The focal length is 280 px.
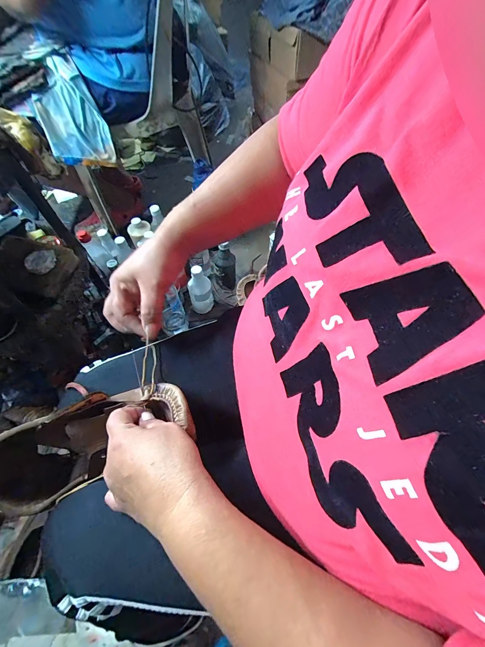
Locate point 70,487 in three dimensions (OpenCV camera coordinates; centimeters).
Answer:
(-18.6, 17.7, 30.2)

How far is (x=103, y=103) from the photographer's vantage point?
68.9 cm

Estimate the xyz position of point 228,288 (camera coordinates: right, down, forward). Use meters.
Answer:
(-0.048, -0.117, 0.941)

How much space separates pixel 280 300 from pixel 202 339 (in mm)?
170

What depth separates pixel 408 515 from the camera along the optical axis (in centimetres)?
11.5

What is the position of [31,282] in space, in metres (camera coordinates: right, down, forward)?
(-0.404, -0.078, 0.535)

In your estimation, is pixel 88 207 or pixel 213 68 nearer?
pixel 88 207

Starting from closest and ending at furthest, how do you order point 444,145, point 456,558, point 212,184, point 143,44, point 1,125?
point 456,558 → point 444,145 → point 212,184 → point 1,125 → point 143,44

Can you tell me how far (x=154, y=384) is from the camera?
31.2 cm

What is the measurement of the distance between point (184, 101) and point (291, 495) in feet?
3.133

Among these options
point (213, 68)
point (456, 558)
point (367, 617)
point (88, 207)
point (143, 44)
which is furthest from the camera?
point (213, 68)

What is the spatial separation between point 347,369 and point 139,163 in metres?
1.515

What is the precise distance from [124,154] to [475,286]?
1.596 m

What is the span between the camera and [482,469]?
0.099m

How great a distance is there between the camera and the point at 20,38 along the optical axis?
640mm

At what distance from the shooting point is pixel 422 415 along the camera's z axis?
0.383 feet

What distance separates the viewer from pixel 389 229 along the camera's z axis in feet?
0.498

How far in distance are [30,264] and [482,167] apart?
659 millimetres

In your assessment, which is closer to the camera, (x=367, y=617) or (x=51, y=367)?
(x=367, y=617)

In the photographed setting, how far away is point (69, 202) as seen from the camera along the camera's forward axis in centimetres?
117.9

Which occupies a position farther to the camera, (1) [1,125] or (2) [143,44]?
(2) [143,44]

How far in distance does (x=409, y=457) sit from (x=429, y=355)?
44 mm

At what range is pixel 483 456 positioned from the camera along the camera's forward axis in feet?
0.329
